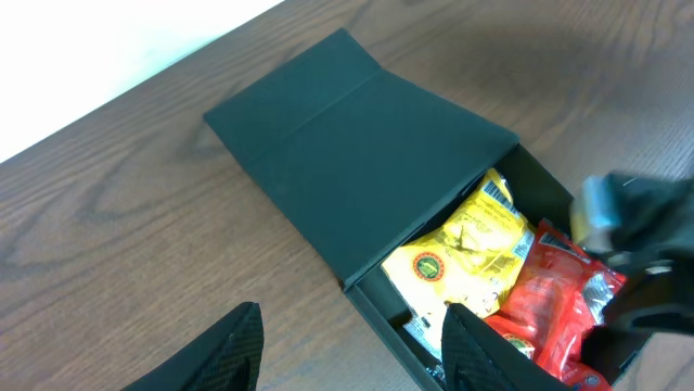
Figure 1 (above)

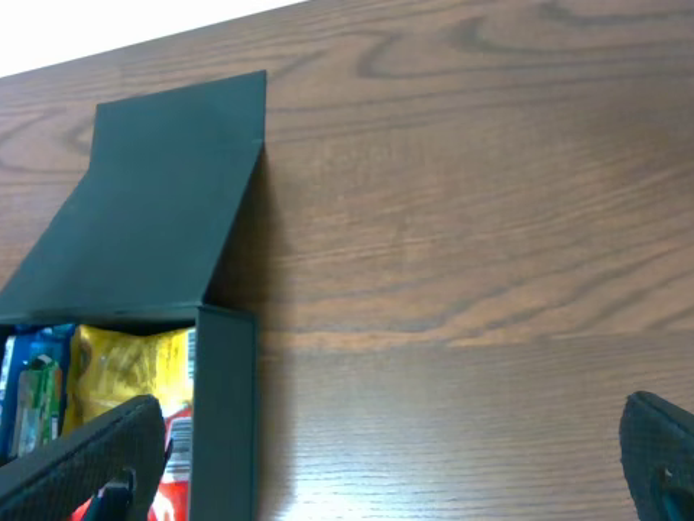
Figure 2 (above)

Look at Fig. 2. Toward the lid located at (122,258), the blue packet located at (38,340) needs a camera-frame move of 2.5 in to the right, 2.6 in up and 0.3 in forward.
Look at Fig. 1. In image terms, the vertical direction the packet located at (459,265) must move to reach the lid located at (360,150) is up.
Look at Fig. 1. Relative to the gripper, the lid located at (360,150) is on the right.
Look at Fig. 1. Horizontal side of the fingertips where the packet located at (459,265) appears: right
